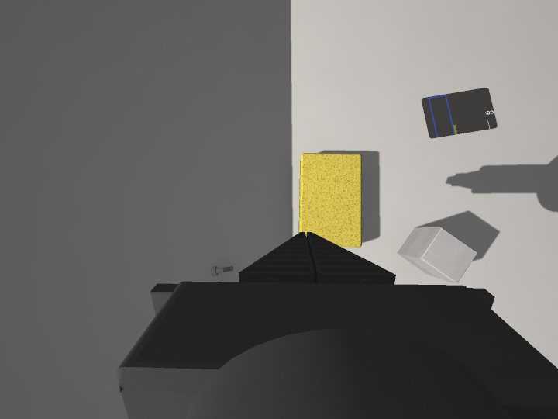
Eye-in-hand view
### Tell me how far into the scene the sponge at [332, 197] sits, measured from the camera. Round it.
28cm.

### Which is more close to camera, the bolt at [217, 271] or the block at [437, 253]?
The block.

### Camera-to-spot at pixel [30, 133] range? Round it.
32cm.

